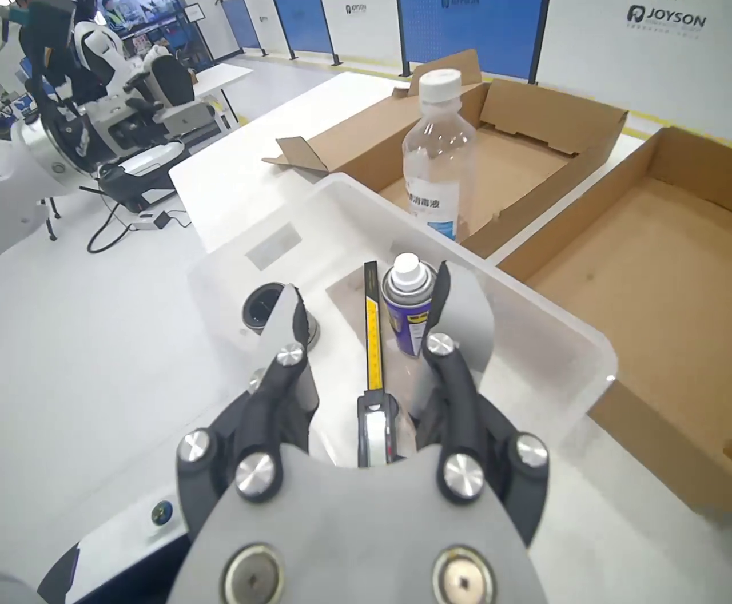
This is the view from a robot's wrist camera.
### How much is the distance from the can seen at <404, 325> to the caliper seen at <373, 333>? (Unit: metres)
0.076 m.

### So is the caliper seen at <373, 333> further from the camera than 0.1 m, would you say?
Yes.

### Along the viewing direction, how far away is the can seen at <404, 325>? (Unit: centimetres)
21.0 cm.

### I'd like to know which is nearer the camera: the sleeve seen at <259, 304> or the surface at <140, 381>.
The sleeve seen at <259, 304>.

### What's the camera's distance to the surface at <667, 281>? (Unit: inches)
9.7 in.

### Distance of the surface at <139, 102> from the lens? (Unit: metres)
0.245 m.

